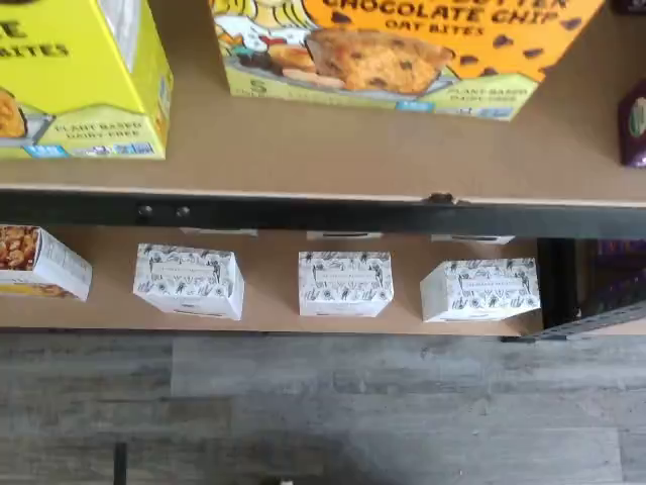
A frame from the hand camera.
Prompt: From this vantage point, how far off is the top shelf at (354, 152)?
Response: 32.5 centimeters.

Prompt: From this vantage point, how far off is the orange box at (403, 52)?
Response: 27.0 centimeters.

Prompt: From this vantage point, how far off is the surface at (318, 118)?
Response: 32.9 centimeters.

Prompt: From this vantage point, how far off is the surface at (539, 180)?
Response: 32.7 centimeters.

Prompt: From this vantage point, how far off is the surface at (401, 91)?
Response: 30.6 centimeters.

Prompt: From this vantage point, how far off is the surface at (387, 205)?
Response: 32.9 centimeters.

